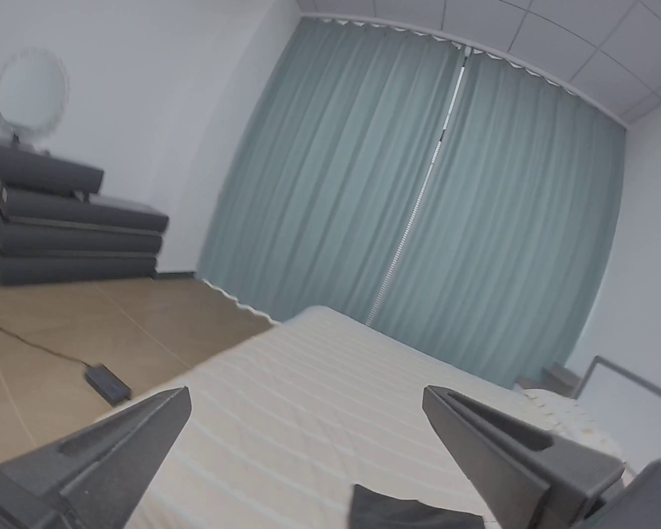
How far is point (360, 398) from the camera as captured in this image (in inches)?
29.93

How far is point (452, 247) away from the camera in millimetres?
1790

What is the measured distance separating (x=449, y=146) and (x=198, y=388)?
2.10 metres

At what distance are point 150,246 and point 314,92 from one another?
1.89 m

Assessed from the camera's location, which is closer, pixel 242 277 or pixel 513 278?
pixel 513 278

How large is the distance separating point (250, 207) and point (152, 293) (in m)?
1.08

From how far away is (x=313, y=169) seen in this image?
2017mm

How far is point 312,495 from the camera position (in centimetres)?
36.0

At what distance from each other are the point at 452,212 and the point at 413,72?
1.23 m

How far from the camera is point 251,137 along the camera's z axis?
2.12 metres

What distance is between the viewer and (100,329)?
99.3 centimetres

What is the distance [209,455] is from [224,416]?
0.11m

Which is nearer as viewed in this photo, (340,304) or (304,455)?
(304,455)

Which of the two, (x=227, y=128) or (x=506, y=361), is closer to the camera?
(x=506, y=361)

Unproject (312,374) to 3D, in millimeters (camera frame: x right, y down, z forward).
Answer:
(-55, 359, 791)

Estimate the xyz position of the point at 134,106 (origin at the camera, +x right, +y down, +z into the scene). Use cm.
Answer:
(-141.1, -118.2, 137.8)

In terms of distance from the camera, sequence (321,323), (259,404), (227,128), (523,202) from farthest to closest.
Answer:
(227,128) > (523,202) > (321,323) > (259,404)

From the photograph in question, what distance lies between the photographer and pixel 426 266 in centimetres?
183.5

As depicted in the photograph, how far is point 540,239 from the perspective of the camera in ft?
5.34

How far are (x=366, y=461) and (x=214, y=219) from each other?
2.25 m

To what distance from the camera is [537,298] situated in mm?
1647

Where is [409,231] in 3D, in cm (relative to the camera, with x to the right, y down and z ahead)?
(58.1, -24.5, 185.8)

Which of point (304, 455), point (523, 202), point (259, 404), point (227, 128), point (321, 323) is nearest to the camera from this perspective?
point (304, 455)
